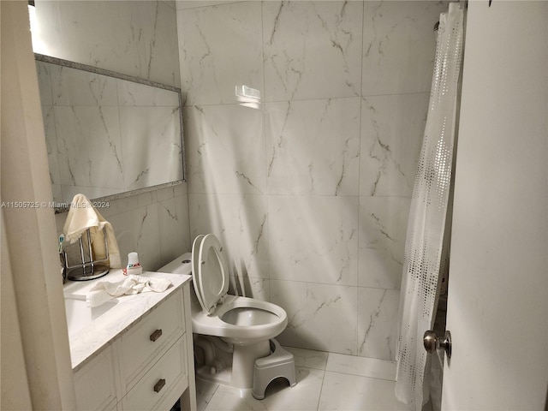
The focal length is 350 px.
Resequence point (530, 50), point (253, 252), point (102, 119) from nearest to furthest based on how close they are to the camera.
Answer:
1. point (530, 50)
2. point (102, 119)
3. point (253, 252)

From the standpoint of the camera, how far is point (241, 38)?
7.29 ft

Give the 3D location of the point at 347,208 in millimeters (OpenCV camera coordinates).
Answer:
(455, 19, 2199)

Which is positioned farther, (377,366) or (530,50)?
(377,366)

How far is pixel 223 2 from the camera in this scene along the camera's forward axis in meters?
2.21

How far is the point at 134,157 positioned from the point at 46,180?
163cm

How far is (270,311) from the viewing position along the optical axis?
2.22 m

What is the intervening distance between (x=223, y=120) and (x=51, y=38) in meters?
1.06

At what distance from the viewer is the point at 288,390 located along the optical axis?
2.08 meters

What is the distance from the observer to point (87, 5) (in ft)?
5.33

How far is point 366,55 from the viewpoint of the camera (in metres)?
2.04

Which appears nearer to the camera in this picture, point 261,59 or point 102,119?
point 102,119

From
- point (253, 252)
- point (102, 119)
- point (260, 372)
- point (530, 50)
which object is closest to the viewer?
point (530, 50)

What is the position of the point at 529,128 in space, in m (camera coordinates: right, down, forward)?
(0.32, -0.10, 0.45)

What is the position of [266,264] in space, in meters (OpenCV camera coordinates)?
(-0.05, 0.40, 2.42)

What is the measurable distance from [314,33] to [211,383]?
2.20 m

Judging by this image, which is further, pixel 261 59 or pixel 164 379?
pixel 261 59

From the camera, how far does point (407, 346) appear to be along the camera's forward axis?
67.1 inches

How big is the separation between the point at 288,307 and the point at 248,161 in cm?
103

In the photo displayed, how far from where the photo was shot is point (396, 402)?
197cm

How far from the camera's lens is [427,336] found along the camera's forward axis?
870 millimetres

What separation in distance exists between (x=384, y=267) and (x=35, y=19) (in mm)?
2118

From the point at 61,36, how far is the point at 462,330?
1.77m
